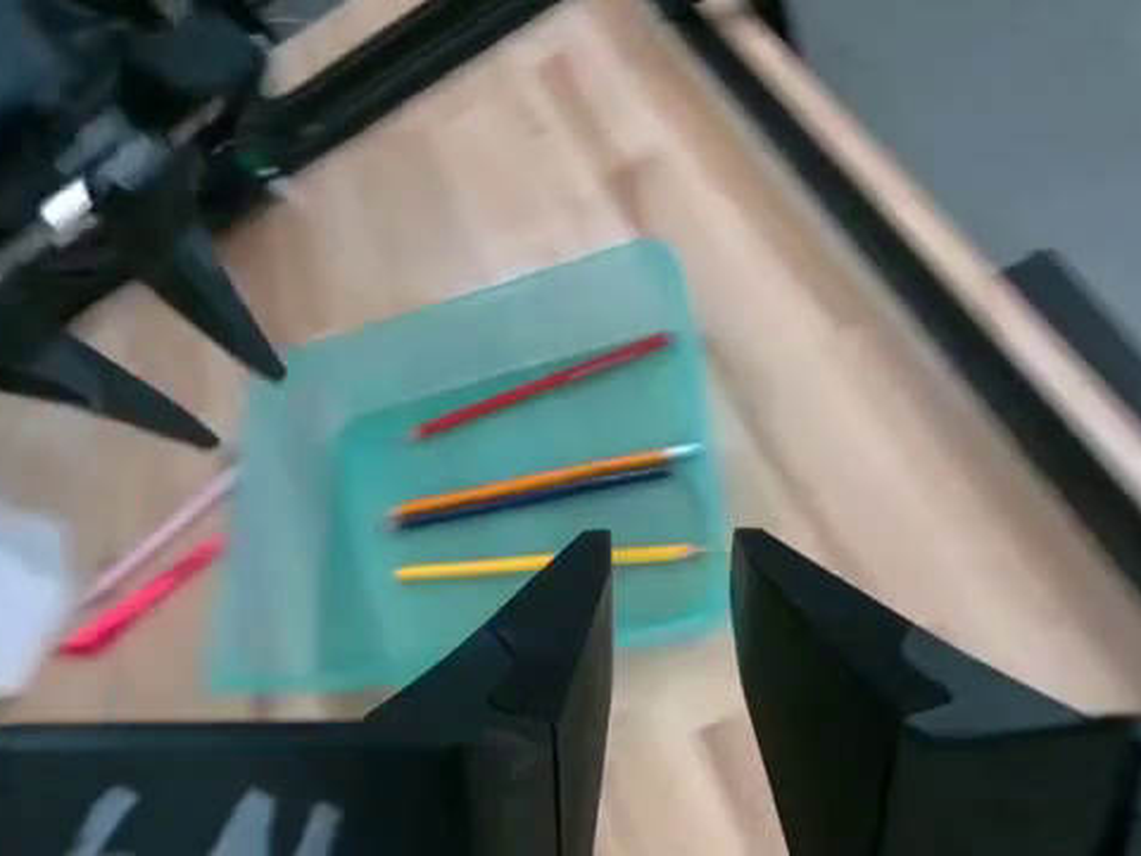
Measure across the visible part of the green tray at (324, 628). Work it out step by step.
Real span ≈ 25.1 cm
Opposite edges: (233, 508), (707, 432)
Span in the image = sqrt((707 - 233)^2 + (508 - 432)^2) = 480 px
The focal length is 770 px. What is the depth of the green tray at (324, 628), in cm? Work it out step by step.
Distance = focal length * real span / span in the image = 770 * 25.1 / 480 = 40.3 cm
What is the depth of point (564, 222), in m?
0.497
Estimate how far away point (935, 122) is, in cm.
147.3
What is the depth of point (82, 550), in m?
0.524
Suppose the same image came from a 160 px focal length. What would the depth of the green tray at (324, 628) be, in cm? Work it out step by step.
Distance = focal length * real span / span in the image = 160 * 25.1 / 480 = 8.4 cm
